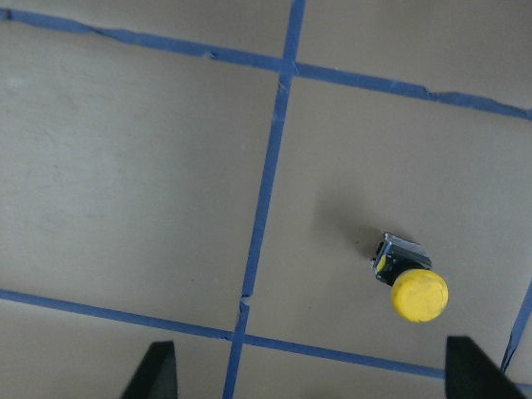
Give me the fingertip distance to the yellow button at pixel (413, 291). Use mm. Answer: 187
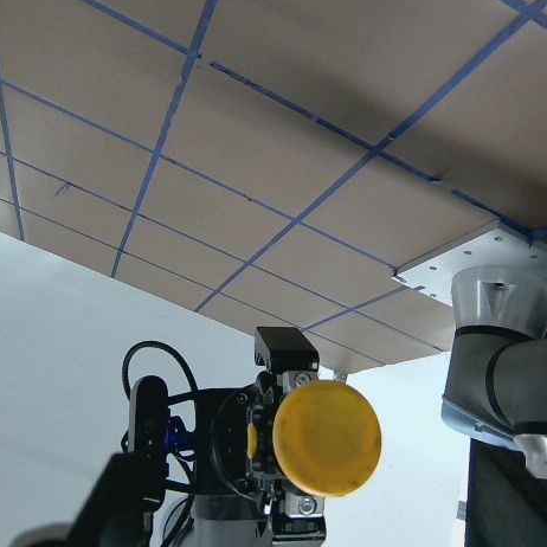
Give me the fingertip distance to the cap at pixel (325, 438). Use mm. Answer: 71
